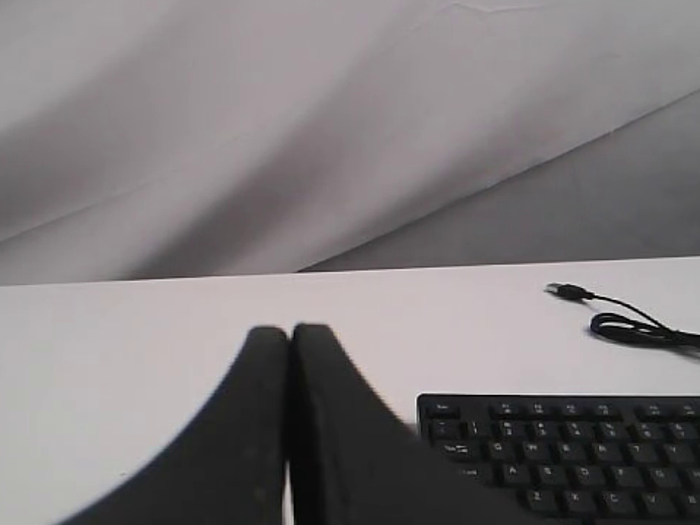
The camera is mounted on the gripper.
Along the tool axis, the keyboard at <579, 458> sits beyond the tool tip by 16.8 centimetres.
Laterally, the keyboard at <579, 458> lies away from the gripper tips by 13.2 centimetres right.
